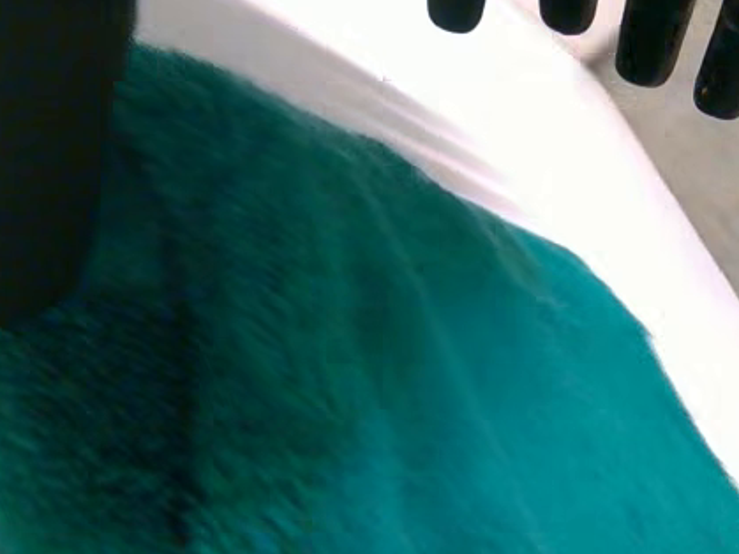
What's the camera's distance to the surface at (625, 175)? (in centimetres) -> 62.2 centimetres
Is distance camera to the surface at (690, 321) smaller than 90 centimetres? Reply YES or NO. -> YES
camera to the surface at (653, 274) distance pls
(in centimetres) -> 49.3 centimetres
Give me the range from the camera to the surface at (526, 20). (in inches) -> 29.8 inches
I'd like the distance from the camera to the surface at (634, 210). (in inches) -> 22.2 inches
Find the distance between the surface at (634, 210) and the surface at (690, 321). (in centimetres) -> 11.8 centimetres
